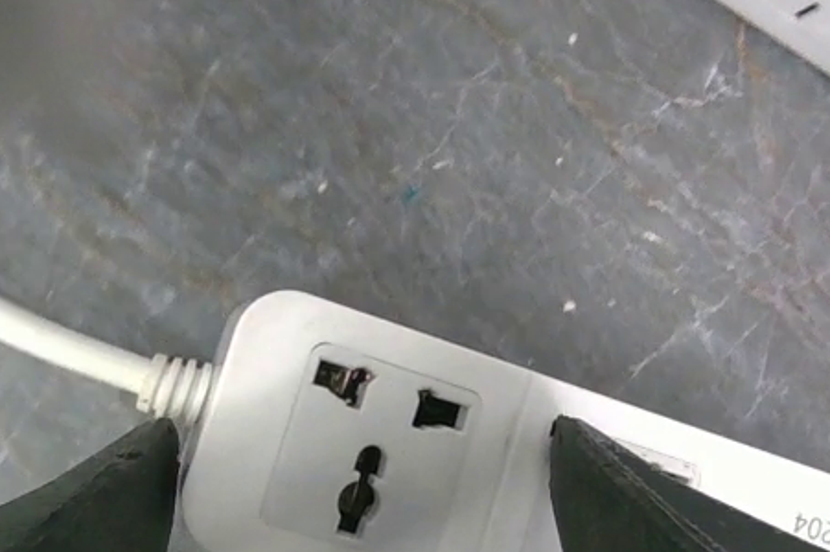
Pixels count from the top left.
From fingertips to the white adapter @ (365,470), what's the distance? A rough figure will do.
8 millimeters
